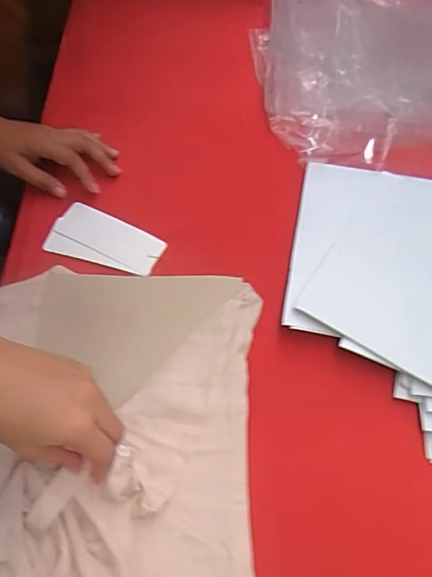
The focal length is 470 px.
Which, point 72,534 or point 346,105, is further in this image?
point 346,105

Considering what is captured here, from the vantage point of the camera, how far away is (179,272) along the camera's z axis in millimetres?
499

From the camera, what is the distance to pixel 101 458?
1.061 ft

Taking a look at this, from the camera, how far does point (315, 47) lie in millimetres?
654

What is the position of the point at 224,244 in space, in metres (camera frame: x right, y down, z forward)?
(0.009, -0.047, 0.517)

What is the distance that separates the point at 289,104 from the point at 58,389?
48.4cm

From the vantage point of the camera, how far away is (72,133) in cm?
55.1

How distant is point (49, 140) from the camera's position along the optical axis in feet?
1.729

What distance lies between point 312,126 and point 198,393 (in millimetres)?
372

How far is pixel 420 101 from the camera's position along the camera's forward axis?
1.986 ft

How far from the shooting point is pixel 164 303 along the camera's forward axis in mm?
493

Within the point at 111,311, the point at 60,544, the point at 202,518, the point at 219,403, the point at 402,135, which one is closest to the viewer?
the point at 60,544

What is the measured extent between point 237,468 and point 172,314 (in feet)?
0.562

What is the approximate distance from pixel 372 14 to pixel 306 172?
1.006 feet

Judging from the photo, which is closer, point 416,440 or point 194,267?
point 416,440

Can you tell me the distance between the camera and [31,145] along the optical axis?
0.522m

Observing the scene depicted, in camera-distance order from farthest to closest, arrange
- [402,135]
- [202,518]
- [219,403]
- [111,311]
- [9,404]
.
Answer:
[402,135], [111,311], [219,403], [202,518], [9,404]

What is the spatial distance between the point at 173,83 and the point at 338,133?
0.296m

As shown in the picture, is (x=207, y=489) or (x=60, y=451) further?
(x=207, y=489)

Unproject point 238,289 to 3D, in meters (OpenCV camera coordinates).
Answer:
(0.023, 0.001, 0.477)

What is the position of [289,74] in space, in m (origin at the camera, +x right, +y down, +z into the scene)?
(0.095, -0.276, 0.638)

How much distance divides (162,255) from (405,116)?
0.347 meters

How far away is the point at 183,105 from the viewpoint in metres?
0.737
